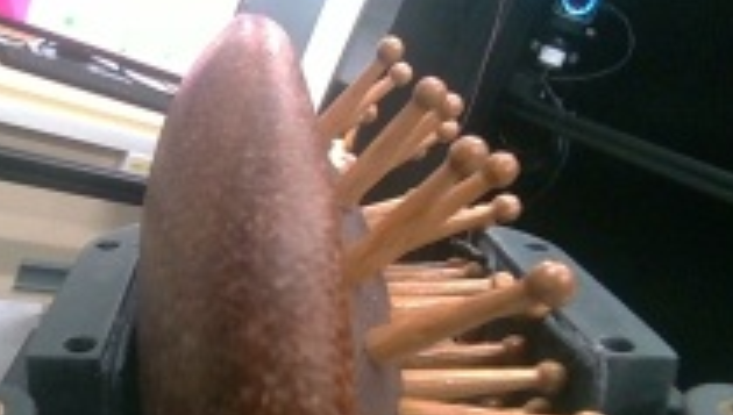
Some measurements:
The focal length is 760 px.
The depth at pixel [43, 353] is 8 cm.
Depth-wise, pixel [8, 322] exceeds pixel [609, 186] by 51 cm.
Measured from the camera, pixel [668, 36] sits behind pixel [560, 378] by 127 cm.
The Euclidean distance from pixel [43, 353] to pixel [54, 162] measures 101 cm.
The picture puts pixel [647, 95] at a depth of 137 cm.
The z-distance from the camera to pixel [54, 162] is 100 cm.
